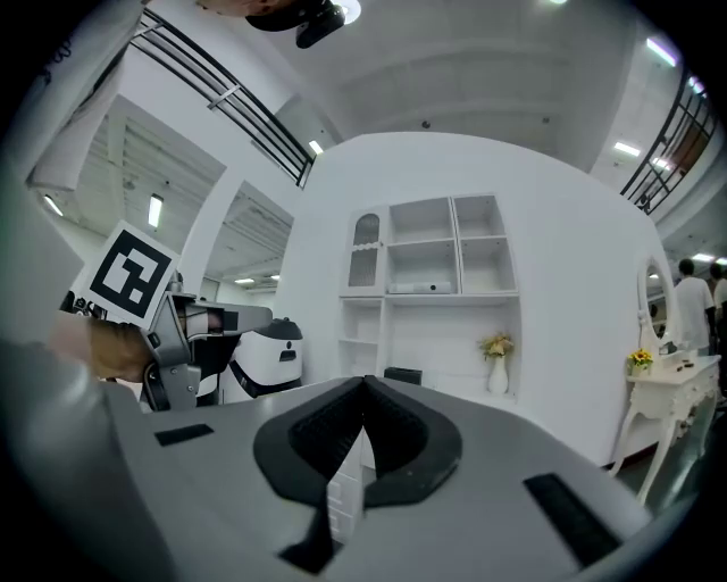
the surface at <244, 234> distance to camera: 2.72 m
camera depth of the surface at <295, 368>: 1.12 m
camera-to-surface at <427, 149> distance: 1.42 m
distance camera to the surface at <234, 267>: 4.27 m
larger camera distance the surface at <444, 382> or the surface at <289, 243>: the surface at <289, 243>
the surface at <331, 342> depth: 1.26 m
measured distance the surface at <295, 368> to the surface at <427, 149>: 2.34 m
